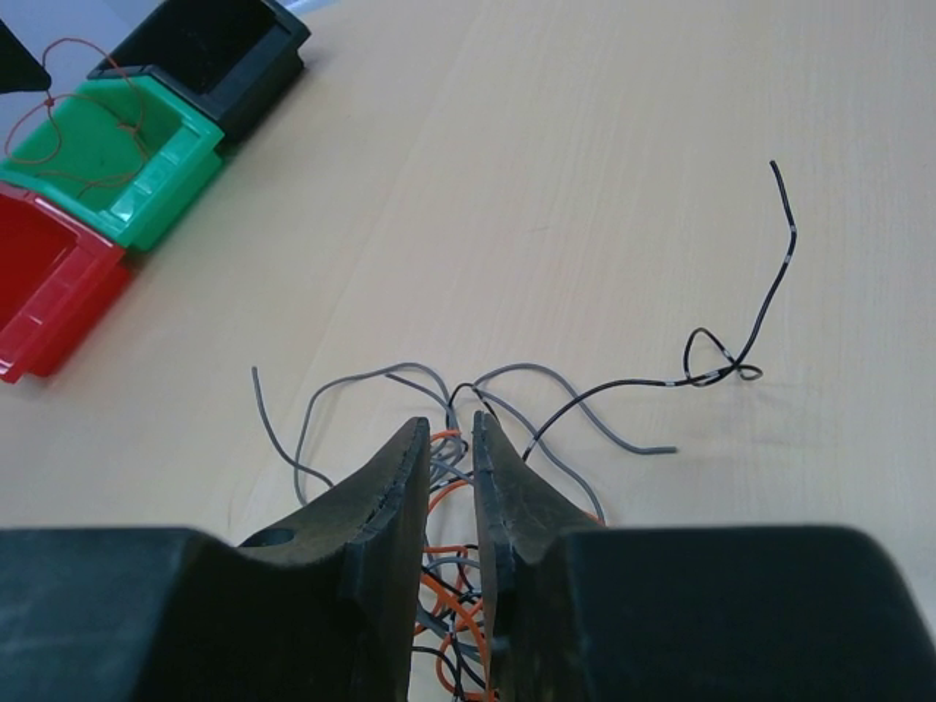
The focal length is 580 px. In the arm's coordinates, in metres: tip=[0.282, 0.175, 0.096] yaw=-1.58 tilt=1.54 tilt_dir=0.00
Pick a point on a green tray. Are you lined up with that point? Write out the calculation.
Green tray: at (138, 211)
Going straight down, the gripper lands at: (554, 533)
Error right in the picture ~ -0.280 m
Error up in the picture ~ 0.274 m
Picture right, in the arm's axes = (cos(yaw), sin(yaw)) = (cos(-1.58), sin(-1.58)) = (-0.009, -1.000)
Picture up, in the arm's axes = (-sin(yaw), cos(yaw)) = (1.000, -0.009)
Move = error right * picture right + error up * picture up = -0.280 * (-0.009, -1.000) + 0.274 * (1.000, -0.009) = (0.277, 0.278) m
Target = tip + move = (0.282, 0.175) + (0.277, 0.278) = (0.559, 0.453) m
Distance to move = sqrt(0.277**2 + 0.278**2) = 0.392 m
Lined up (within 0.02 m)? 0.392 >= 0.02, so no
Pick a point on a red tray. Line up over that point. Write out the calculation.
Red tray: at (63, 274)
Going straight down, the gripper lands at: (554, 533)
Error right in the picture ~ -0.325 m
Error up in the picture ~ 0.224 m
Picture right, in the arm's axes = (cos(yaw), sin(yaw)) = (cos(-1.58), sin(-1.58)) = (-0.009, -1.000)
Picture up, in the arm's axes = (-sin(yaw), cos(yaw)) = (1.000, -0.009)
Move = error right * picture right + error up * picture up = -0.325 * (-0.009, -1.000) + 0.224 * (1.000, -0.009) = (0.227, 0.323) m
Target = tip + move = (0.282, 0.175) + (0.227, 0.323) = (0.509, 0.498) m
Distance to move = sqrt(0.227**2 + 0.323**2) = 0.395 m
Lined up before moving (within 0.02 m)? 0.395 >= 0.02, so no
